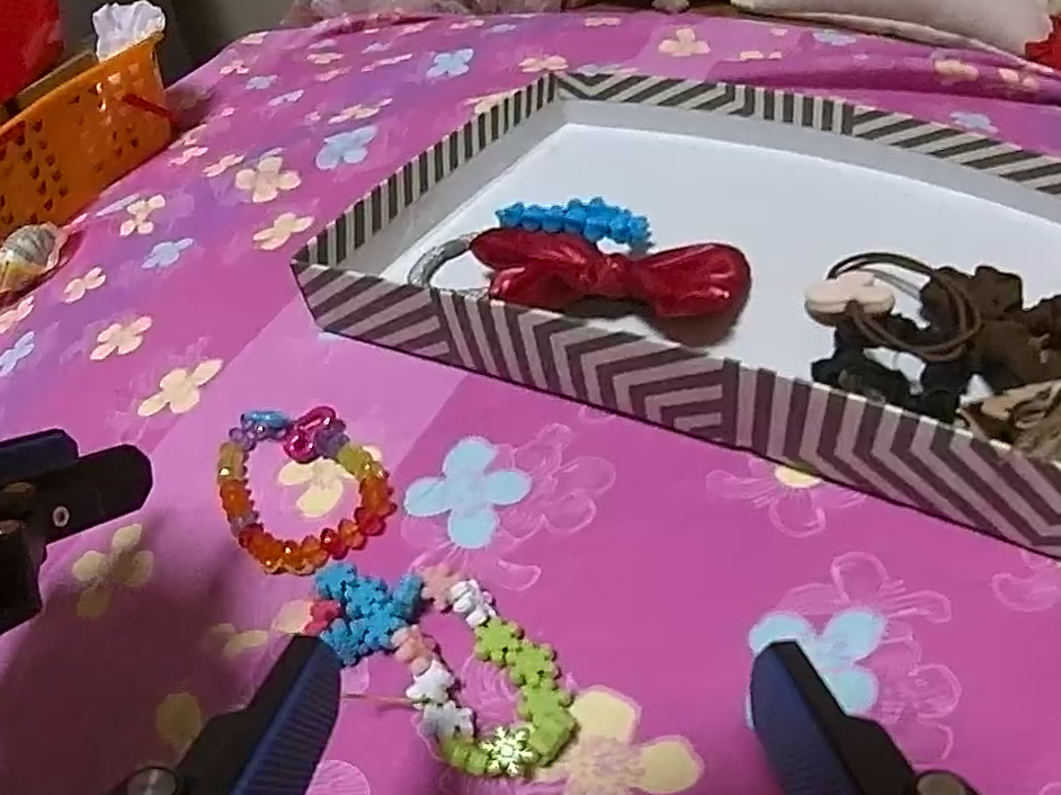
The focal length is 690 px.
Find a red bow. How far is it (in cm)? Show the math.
Pixel: (542, 268)
Opposite edges: (483, 264), (749, 285)
Size in the image = √((749 - 483)² + (285 - 264)²) = 267 px
Real size ≈ 10.5 cm
Distance = focal length · real size / size in the image = 690 · 10.5 / 267 = 27.1 cm
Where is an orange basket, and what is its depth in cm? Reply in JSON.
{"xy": [53, 157], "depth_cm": 46.6}
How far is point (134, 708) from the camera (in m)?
0.18
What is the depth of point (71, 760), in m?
0.17
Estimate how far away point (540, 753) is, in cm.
15.2
